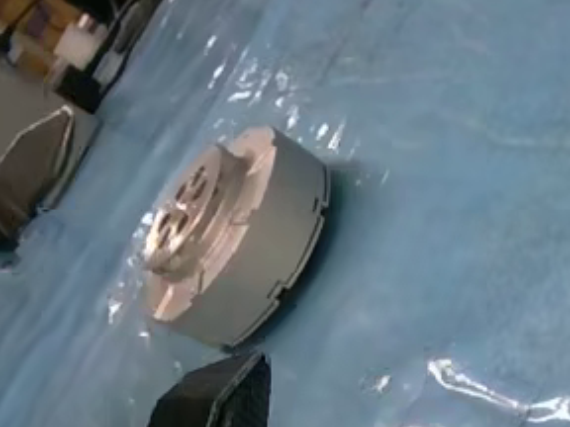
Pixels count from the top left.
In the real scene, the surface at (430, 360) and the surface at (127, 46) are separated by 36.3 inches, point to point.
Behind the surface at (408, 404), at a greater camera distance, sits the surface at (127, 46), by 33.7 inches.
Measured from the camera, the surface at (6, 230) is 14.8 inches away.
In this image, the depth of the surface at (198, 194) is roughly 11.9 inches.
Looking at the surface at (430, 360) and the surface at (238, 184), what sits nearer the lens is the surface at (430, 360).
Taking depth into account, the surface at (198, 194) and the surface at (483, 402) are 6.0 inches apart.
